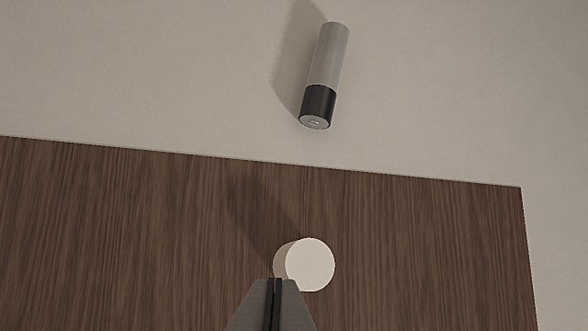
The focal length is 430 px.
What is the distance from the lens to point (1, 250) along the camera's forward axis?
213 millimetres

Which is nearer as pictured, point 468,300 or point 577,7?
point 468,300

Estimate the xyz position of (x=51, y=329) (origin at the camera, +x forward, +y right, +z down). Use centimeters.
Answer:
(21.1, -12.0, 8.1)

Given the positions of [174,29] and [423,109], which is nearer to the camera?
[174,29]

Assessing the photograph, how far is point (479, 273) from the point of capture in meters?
0.29

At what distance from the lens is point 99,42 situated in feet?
0.83

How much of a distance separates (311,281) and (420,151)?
0.430ft

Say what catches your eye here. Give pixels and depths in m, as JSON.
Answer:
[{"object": "cap", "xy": [305, 264], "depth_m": 0.228}, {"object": "battery", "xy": [324, 76], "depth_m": 0.270}]

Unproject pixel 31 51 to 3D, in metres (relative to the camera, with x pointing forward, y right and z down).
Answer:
(0.242, -0.149, -0.065)

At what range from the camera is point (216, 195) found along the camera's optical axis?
0.25 metres

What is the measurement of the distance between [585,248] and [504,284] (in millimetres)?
84

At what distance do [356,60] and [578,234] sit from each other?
215 millimetres

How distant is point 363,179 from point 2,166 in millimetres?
207

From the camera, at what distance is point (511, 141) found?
1.079 ft

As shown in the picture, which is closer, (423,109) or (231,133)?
(231,133)

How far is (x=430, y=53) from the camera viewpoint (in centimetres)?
32.7

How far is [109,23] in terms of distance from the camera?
0.26m

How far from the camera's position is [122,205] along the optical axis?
235 mm
